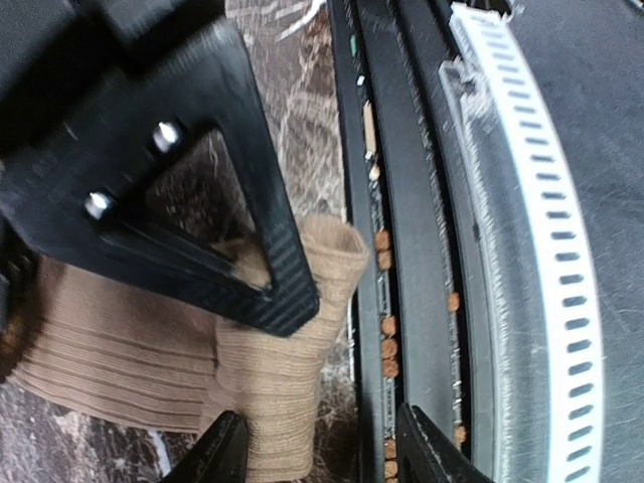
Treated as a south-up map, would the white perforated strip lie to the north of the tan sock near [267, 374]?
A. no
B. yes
A
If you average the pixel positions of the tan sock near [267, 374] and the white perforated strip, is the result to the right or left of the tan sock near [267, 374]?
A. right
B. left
A
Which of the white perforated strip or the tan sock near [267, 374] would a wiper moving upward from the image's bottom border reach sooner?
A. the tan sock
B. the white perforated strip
A
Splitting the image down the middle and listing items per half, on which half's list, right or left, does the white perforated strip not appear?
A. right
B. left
B
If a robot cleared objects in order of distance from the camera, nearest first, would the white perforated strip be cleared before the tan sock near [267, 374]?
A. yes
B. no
B
